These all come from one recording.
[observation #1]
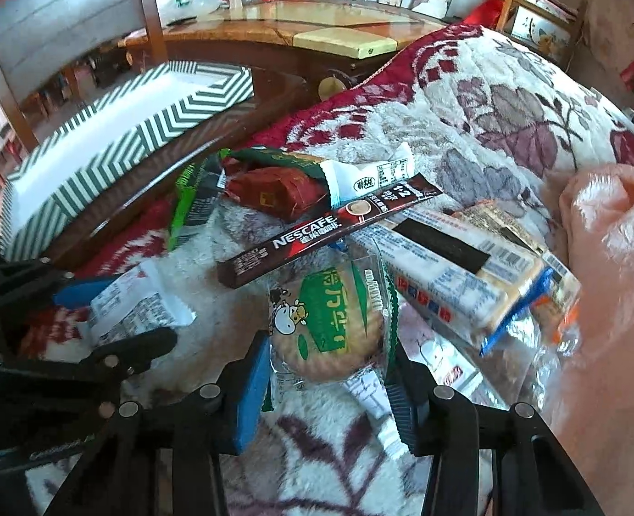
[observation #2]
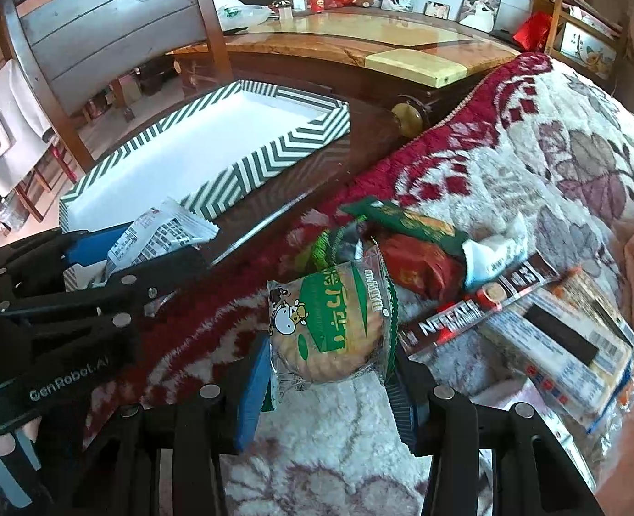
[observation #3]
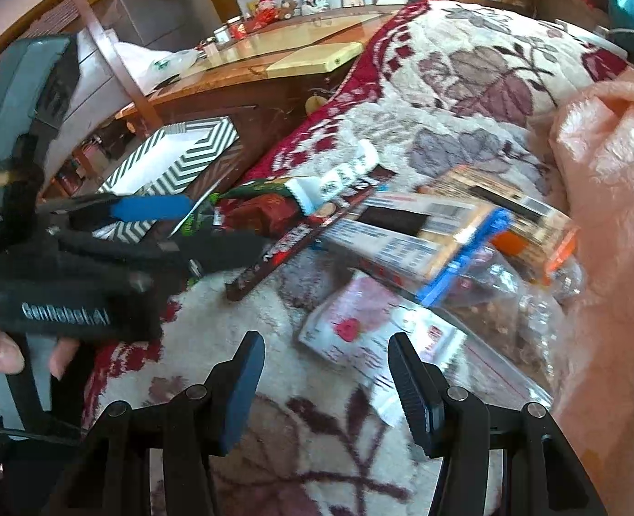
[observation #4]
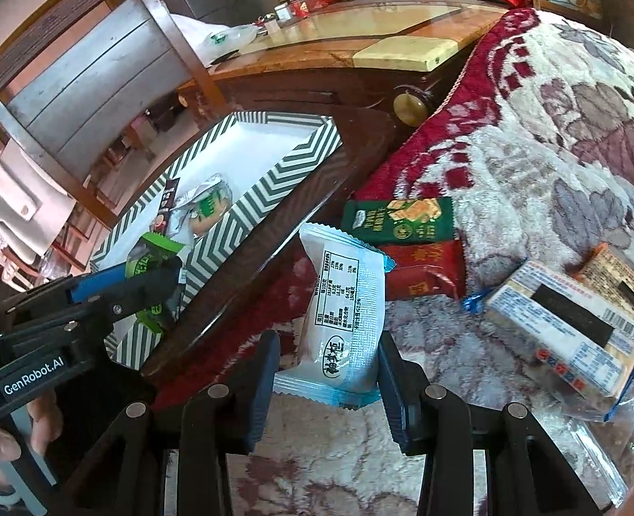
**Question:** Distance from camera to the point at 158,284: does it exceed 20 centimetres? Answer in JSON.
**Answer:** {"estimate": false}

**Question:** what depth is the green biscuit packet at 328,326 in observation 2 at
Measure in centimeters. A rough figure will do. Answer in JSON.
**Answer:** {"estimate_cm": 11}

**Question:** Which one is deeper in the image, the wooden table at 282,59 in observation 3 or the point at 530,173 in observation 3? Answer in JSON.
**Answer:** {"estimate": "wooden table at 282,59 in observation 3"}

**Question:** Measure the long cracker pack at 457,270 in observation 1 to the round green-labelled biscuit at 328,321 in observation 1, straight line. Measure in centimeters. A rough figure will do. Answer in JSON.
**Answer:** {"estimate_cm": 6}

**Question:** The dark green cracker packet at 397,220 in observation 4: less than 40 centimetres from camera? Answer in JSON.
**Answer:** {"estimate": true}

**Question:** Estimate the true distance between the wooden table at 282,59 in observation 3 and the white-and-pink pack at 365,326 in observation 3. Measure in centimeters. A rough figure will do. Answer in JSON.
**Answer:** {"estimate_cm": 65}

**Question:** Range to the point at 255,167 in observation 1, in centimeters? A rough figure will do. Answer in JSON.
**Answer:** {"estimate_cm": 21}

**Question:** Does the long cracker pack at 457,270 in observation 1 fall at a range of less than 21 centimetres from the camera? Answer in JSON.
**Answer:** {"estimate": true}

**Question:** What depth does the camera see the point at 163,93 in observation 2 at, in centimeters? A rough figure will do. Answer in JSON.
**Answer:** {"estimate_cm": 173}

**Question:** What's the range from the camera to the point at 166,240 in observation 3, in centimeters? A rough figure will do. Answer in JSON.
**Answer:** {"estimate_cm": 10}

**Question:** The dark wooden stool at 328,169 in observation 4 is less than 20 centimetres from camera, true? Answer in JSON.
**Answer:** {"estimate": false}

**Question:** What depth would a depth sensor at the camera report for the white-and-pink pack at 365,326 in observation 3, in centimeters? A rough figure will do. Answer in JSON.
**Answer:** {"estimate_cm": 15}

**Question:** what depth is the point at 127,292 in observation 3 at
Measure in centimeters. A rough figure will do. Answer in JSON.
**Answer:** {"estimate_cm": 7}

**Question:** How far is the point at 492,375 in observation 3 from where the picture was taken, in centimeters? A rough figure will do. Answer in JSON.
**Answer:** {"estimate_cm": 13}

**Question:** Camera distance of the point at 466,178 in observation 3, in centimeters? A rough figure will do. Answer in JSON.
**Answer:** {"estimate_cm": 20}

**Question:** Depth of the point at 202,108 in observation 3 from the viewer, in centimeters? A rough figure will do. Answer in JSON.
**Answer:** {"estimate_cm": 80}

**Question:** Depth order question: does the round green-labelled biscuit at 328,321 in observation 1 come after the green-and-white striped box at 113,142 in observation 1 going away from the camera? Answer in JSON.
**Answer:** {"estimate": false}

